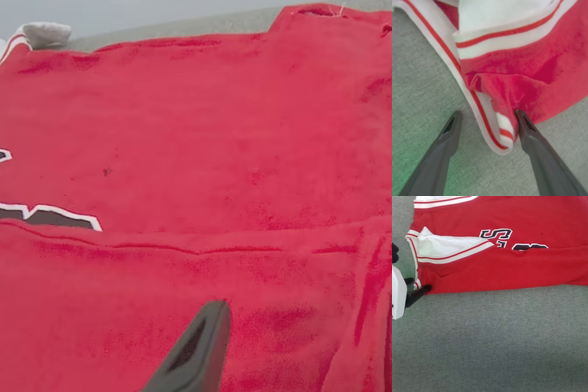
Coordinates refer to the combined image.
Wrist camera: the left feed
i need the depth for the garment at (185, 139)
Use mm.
About 223mm.
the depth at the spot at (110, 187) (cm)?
22.0cm or so.
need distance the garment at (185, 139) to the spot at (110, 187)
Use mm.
They're about 41mm apart.
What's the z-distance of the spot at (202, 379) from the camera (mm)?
Somewhere near 80mm.
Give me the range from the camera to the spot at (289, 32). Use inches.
The camera is 9.5in from the spot at (289, 32).
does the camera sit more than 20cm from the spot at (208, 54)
yes
